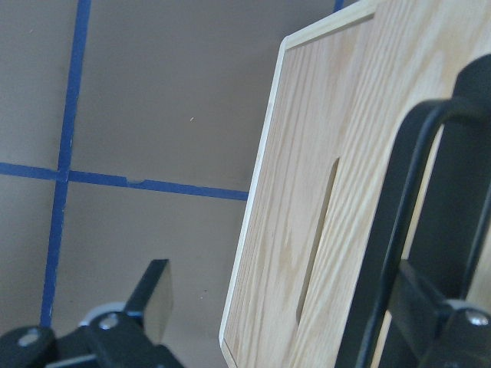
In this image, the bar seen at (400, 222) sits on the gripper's right.
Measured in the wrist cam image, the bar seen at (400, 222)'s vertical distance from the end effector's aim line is 2.9 cm up.
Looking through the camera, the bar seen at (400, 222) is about 13.2 cm away.
